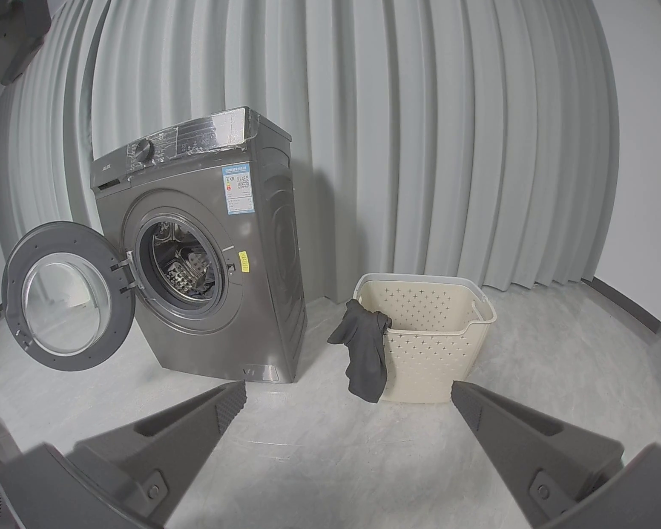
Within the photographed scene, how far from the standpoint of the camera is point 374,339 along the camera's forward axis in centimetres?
48.6

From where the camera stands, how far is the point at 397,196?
1031 millimetres

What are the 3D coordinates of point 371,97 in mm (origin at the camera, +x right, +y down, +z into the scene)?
(174, -752, 844)

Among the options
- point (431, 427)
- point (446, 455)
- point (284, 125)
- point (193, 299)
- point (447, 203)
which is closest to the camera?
point (446, 455)

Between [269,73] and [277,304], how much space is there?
1.03m

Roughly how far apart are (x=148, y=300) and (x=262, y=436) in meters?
0.58

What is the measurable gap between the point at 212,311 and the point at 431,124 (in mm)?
1131

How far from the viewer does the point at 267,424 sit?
58.4cm

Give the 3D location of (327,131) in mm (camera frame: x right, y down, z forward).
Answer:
(-18, -584, 893)

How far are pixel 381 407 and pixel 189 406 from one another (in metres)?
0.72

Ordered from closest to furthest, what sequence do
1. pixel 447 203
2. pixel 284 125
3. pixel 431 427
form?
pixel 431 427 < pixel 284 125 < pixel 447 203

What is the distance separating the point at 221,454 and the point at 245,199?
0.71 metres

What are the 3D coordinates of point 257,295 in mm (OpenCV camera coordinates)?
(-196, 82, 578)

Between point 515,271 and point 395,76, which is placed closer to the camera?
point 395,76

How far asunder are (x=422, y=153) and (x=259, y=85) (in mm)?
817

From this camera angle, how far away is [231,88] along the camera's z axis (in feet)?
2.75

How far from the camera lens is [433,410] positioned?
22.72 inches

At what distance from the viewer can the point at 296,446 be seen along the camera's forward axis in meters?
0.52

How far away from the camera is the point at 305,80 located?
0.84 m

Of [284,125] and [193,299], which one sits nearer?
[193,299]

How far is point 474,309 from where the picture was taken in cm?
59.2

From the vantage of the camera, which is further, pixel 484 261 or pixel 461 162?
pixel 484 261

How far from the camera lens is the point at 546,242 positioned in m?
1.00
